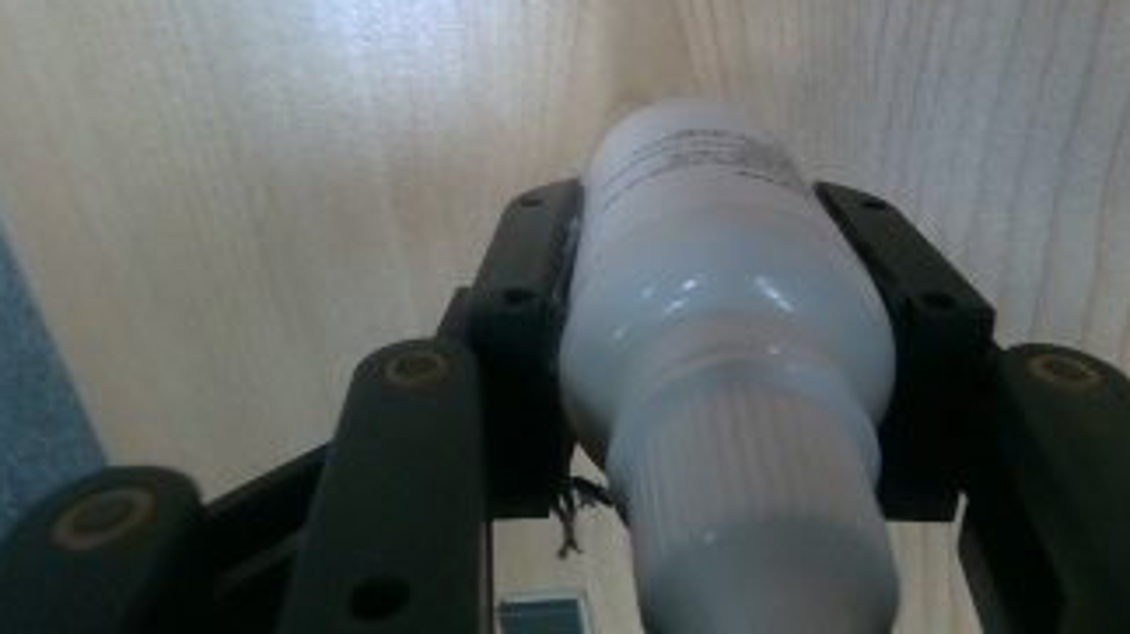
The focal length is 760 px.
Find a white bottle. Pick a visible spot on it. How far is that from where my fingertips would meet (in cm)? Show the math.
Where the fingertips would meet: pixel (678, 257), depth ≈ 11.2 cm
White bottle: pixel (725, 366), depth ≈ 6.4 cm
Forward = object depth − fingertip depth = 6.4 − 11.2 = -4.8 cm
Right of the fingertips ≈ 0.0 cm
Down from the fingertips ≈ 0.6 cm
Total distance = √(forward² + right² + down²) = √((-4.8)² + 0.0² + 0.6²) = 4.8 cm
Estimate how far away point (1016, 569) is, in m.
0.066
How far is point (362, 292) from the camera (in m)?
0.156
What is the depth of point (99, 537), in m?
0.053
